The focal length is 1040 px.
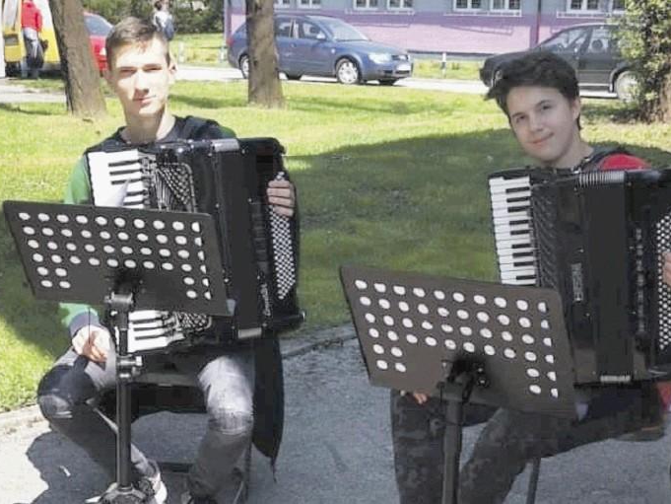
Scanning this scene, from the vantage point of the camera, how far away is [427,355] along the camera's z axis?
8.27ft

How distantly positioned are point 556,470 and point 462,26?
97.9 ft

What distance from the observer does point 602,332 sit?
2.80 metres

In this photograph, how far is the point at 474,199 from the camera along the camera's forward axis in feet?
28.1

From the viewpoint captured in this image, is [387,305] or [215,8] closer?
[387,305]

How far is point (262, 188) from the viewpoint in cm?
324

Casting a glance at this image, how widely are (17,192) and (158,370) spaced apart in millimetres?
5325

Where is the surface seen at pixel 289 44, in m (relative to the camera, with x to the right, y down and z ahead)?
(-0.97, -4.36, 21.88)

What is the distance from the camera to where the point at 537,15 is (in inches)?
1211

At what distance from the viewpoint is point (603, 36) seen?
63.9ft

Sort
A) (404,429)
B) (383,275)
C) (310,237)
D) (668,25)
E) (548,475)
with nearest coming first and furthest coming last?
(383,275) < (404,429) < (548,475) < (310,237) < (668,25)

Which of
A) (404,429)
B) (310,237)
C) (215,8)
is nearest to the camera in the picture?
(404,429)

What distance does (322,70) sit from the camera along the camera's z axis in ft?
70.2

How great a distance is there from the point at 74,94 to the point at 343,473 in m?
9.60

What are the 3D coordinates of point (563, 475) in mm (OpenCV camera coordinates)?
(838, 823, 3807)

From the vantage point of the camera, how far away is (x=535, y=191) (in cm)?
282

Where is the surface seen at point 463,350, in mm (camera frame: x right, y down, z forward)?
(305, 235, 2468)

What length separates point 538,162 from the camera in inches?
126

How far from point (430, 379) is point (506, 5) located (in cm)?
3066

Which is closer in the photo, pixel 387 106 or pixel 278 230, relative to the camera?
pixel 278 230

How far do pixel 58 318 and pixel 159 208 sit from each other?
8.35 feet

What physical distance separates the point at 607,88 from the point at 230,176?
17.1 metres

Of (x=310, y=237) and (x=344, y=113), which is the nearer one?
(x=310, y=237)
